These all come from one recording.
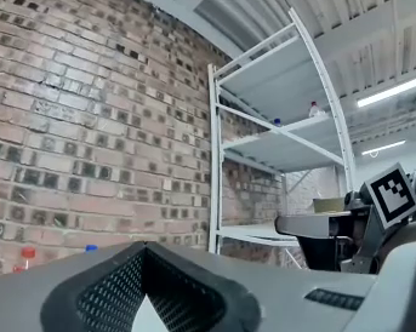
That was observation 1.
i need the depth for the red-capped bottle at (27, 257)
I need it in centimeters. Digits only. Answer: 25.5
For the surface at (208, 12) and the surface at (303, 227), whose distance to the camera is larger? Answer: surface at (208, 12)
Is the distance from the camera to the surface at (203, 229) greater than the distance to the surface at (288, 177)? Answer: no
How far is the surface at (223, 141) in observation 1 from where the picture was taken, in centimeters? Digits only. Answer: 116.4
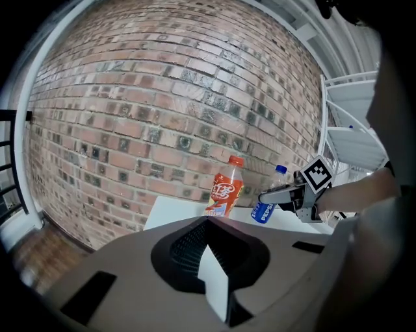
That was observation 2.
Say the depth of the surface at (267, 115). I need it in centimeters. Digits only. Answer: 37.7
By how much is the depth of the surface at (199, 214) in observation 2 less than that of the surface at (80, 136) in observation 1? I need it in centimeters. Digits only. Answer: 20.4
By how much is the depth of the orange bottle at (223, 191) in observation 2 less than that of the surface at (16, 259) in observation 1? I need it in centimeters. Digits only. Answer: 14.0
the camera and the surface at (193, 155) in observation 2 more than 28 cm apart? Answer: yes
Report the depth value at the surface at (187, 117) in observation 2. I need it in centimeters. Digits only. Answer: 31.6
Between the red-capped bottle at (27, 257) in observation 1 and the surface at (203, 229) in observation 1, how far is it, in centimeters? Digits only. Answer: 75.8
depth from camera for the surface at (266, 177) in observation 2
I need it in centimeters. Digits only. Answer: 44.7
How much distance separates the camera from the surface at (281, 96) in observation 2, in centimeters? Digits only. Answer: 37.4
